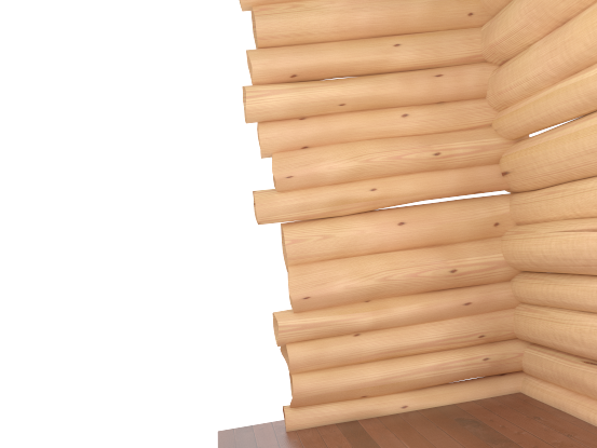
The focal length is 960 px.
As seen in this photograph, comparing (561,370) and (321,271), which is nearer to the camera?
(561,370)

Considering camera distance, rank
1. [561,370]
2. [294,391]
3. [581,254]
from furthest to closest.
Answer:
[294,391]
[561,370]
[581,254]

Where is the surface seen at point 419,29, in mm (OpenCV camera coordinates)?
(1178, -1892, 9299)

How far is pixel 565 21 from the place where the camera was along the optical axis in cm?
745

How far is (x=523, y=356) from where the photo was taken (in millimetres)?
9252

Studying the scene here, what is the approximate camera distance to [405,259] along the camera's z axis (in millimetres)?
9186

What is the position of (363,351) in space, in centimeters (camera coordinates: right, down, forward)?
(62, 122, 916)

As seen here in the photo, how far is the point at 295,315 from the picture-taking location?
30.0 feet

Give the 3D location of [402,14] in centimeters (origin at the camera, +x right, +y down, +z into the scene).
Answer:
(100, -201, 919)

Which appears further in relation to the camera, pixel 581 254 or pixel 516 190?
pixel 516 190

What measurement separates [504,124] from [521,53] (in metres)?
0.88

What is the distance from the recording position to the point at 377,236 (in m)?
9.23

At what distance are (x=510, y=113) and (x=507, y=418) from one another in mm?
2799

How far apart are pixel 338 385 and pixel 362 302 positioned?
0.83 m

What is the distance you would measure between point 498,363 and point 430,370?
0.69 m

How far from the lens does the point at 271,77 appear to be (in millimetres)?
9127

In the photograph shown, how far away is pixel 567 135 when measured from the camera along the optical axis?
24.6 feet

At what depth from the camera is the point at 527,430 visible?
24.9 feet

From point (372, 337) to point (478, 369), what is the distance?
110cm

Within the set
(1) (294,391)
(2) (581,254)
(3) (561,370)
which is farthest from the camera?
(1) (294,391)

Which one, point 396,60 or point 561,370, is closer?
point 561,370

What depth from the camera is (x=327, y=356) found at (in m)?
9.14

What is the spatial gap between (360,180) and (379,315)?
1.32 metres
